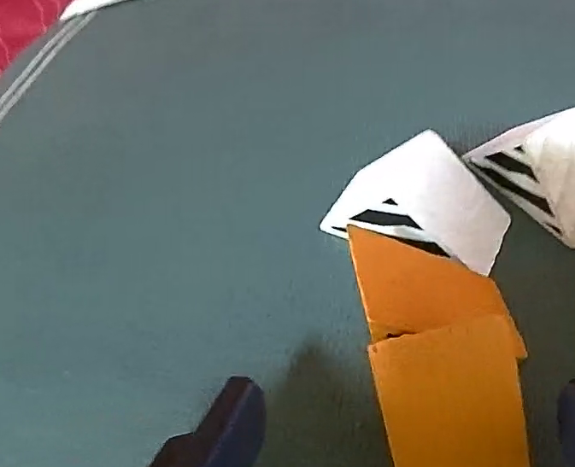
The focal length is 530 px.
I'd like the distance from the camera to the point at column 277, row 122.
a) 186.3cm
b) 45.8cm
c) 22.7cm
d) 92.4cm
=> c
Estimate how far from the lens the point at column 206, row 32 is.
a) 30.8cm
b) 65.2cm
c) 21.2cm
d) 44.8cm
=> a
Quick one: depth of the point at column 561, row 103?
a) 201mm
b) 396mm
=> a
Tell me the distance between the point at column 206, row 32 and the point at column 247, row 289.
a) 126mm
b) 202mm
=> b
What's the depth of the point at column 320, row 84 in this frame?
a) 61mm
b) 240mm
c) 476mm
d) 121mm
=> b
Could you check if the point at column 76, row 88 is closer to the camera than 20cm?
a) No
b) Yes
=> a
